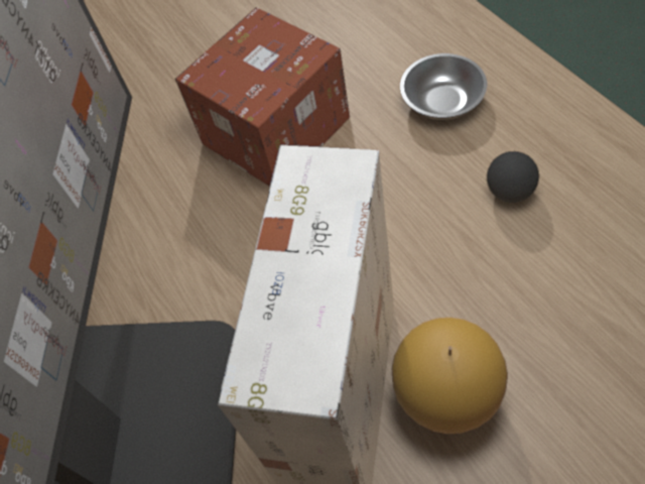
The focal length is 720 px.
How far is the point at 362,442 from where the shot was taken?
44.0cm

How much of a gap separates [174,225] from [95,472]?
9.29 inches

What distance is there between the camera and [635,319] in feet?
1.83

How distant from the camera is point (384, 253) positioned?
1.593 feet

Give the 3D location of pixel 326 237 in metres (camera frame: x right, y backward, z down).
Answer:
(0.002, -0.388, -0.002)

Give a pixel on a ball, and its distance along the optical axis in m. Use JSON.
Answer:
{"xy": [512, 176], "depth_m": 0.595}

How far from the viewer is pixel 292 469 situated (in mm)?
438

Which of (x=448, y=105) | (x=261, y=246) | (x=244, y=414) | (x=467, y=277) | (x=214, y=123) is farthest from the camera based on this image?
(x=448, y=105)

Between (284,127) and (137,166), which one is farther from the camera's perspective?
(137,166)

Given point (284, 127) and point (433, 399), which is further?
point (284, 127)

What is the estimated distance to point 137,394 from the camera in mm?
568

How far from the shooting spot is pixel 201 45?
0.78 meters

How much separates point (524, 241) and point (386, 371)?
0.537ft

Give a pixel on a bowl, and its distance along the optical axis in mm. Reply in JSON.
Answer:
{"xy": [443, 86], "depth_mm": 704}

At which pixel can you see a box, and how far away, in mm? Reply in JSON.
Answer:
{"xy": [265, 93], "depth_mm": 608}

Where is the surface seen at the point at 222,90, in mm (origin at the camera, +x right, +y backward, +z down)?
(-86, -617, -130)

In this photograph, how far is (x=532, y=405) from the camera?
1.752ft

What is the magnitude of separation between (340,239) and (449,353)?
0.14m

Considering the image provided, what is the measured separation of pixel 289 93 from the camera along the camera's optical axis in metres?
0.60

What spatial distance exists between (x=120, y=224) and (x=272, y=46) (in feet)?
0.71
